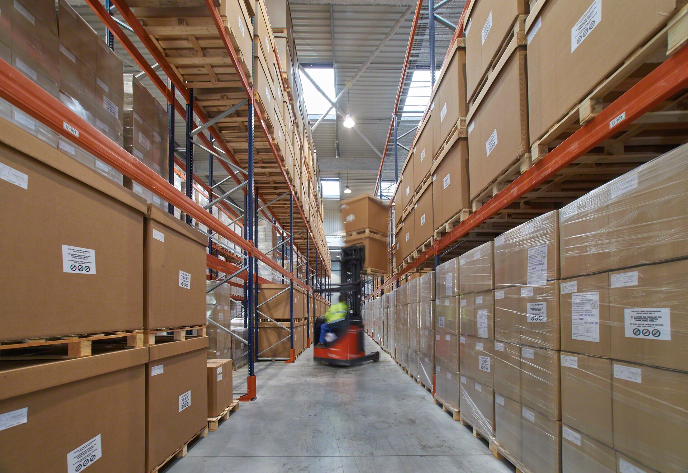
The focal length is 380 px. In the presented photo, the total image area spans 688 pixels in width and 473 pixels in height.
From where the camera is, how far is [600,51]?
2059 millimetres

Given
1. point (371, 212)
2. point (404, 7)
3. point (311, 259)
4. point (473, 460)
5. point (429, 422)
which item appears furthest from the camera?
point (311, 259)

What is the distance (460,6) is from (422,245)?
659 cm

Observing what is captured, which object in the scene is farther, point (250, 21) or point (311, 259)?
point (311, 259)

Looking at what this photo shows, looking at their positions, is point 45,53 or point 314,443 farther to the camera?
point 314,443

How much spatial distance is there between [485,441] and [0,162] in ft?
14.1

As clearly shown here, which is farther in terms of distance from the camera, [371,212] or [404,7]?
[404,7]

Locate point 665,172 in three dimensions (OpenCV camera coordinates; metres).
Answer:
(1.46, -0.29, 1.71)

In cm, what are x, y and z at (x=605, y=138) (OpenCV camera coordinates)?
(144, -54, 209)

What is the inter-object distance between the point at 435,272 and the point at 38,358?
14.6ft

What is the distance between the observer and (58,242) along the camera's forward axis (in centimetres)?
195

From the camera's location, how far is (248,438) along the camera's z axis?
12.8 ft

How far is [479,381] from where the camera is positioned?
376 centimetres

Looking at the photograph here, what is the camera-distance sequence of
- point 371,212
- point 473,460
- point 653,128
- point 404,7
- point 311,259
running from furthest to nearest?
point 311,259 → point 404,7 → point 371,212 → point 473,460 → point 653,128

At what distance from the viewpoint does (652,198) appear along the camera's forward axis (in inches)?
69.9

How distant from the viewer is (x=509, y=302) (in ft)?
10.4

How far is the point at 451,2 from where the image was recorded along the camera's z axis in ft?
25.0

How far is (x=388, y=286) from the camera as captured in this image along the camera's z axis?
11.4 meters

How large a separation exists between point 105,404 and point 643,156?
3.85 metres

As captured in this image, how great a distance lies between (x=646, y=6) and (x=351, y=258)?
766 centimetres

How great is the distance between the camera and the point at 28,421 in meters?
1.74

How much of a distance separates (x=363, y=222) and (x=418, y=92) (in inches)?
264

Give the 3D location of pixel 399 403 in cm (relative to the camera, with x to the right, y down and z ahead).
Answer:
(77, 233, 527)
